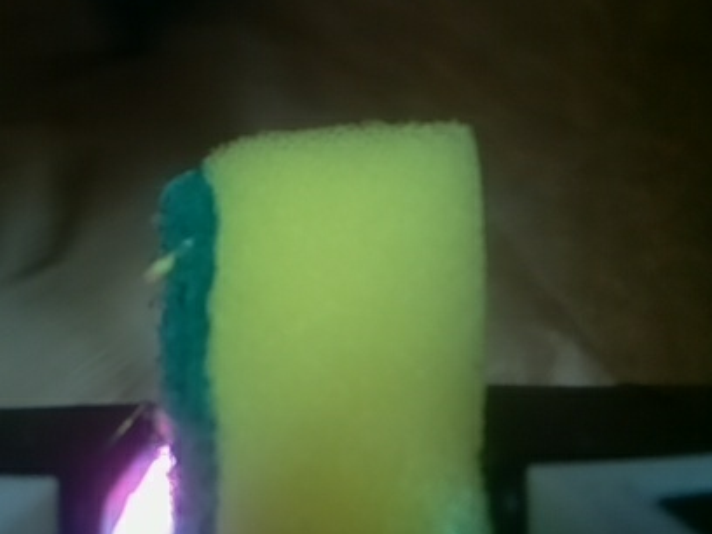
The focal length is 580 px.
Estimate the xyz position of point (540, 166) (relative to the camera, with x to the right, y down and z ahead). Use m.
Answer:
(0.045, -0.025, 0.147)

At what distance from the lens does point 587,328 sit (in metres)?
0.146

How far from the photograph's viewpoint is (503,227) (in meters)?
0.145

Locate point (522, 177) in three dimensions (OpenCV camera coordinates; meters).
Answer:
(0.041, -0.022, 0.147)

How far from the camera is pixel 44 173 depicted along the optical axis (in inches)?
4.64

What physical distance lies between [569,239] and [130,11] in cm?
11.8

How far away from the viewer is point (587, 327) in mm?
146

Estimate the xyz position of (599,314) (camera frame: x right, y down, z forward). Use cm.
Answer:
(5.9, 1.2, 14.7)

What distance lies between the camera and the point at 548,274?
0.479 ft

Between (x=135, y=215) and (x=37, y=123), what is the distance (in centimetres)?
3.0

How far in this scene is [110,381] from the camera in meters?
0.113

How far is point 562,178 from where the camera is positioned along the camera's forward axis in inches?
5.84

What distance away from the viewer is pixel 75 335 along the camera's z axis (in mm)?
114

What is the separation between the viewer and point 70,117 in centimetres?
12.0

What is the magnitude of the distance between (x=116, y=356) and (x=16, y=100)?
61 millimetres
